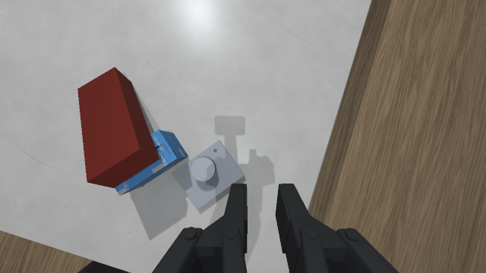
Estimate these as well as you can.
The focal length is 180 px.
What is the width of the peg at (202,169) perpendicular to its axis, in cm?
3.3

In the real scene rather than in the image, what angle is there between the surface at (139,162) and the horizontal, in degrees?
63

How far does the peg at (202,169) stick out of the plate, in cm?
1.8

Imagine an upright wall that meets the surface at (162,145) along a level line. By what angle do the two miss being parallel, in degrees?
90

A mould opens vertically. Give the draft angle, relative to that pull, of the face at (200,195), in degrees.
90

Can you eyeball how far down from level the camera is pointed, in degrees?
86

